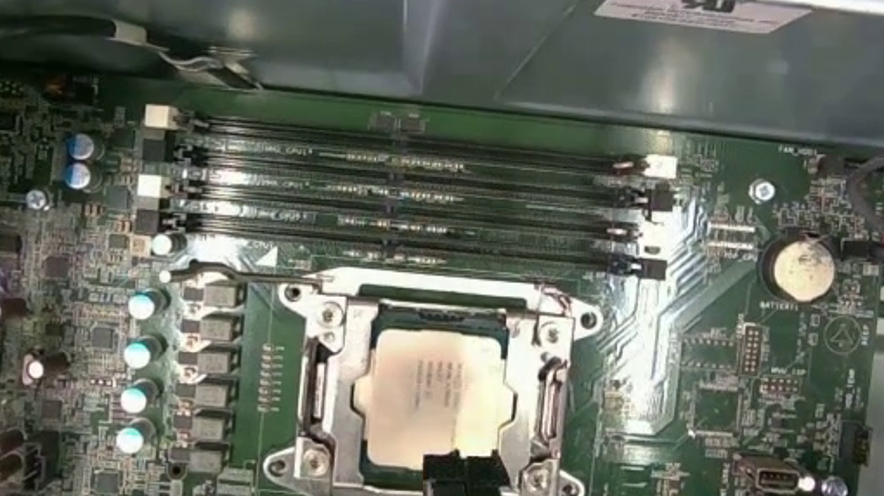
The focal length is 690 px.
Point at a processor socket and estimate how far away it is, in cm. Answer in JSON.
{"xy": [409, 377], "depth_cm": 21.3}
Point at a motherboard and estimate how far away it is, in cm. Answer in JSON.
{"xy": [240, 304], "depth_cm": 21.8}
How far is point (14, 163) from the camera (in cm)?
21.7
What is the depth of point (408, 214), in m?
0.219
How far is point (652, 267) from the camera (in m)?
0.205
